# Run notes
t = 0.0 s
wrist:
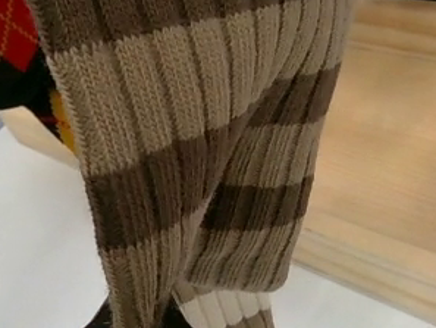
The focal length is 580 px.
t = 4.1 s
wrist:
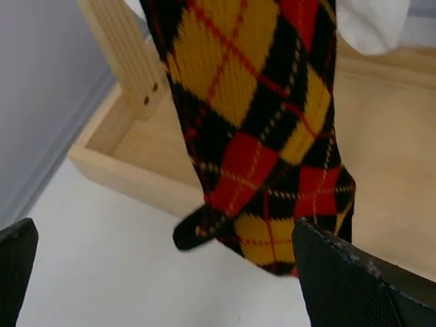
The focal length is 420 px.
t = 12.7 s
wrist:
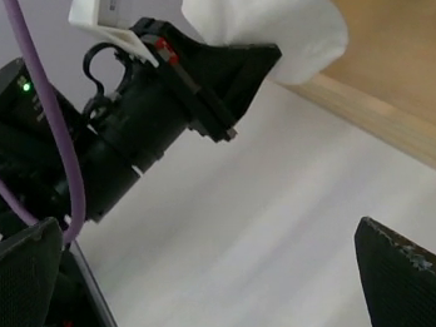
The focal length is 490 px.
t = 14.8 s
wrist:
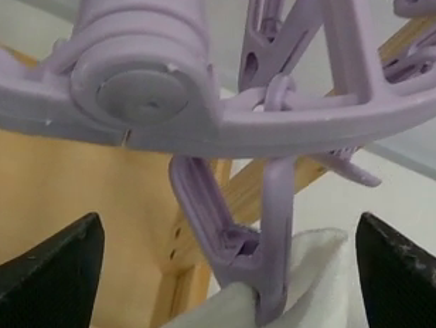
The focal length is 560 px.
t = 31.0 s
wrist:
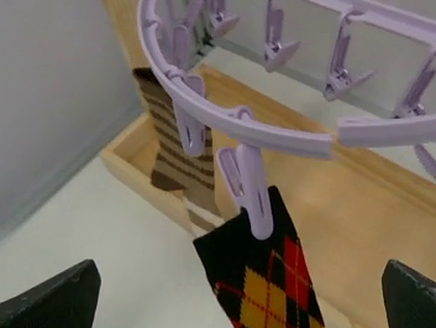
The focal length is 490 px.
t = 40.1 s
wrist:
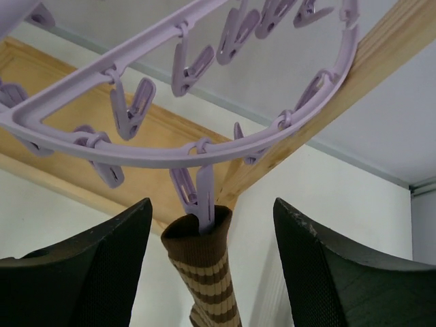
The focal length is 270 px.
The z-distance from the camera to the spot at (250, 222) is 23 inches.
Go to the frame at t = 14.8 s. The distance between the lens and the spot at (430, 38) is 9 inches.
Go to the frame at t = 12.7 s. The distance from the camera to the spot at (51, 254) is 6 inches.
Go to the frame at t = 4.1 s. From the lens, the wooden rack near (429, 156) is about 16 inches away.
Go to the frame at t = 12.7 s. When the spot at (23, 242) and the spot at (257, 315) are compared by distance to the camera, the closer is the spot at (23, 242).
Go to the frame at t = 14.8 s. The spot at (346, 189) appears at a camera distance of 28 inches.
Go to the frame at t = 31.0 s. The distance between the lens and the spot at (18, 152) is 31 inches.
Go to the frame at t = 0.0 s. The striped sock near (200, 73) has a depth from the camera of 3 inches.
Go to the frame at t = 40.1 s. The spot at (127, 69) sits 25 inches from the camera.
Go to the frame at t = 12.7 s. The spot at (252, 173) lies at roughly 24 inches from the camera.
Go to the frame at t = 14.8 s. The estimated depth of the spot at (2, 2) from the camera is 24 inches.
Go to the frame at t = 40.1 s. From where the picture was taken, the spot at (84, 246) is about 3 inches away.
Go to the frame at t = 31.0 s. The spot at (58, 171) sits 33 inches from the camera.
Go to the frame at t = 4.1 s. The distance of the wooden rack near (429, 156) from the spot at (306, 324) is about 8 inches.
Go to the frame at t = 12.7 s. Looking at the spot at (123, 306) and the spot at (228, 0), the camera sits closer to the spot at (228, 0).
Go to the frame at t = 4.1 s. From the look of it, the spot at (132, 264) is 16 inches from the camera.
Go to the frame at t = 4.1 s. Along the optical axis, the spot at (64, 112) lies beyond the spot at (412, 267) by 8 inches.
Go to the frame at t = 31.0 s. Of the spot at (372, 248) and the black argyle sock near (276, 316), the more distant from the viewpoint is the spot at (372, 248).
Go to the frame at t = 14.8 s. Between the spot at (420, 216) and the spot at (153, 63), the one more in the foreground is the spot at (153, 63).
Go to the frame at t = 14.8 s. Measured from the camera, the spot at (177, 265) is 21 inches away.
